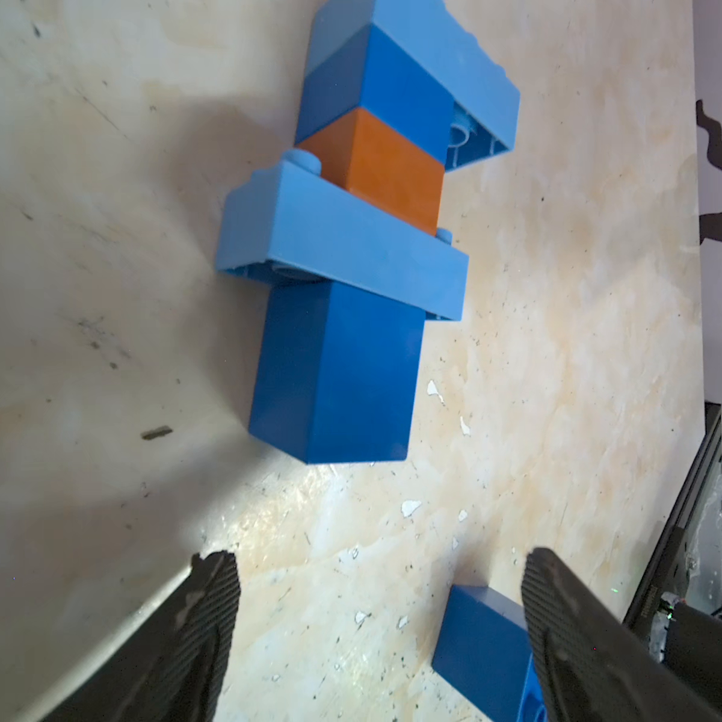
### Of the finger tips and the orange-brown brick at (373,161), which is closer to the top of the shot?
the orange-brown brick at (373,161)

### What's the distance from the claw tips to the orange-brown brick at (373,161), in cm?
9.2

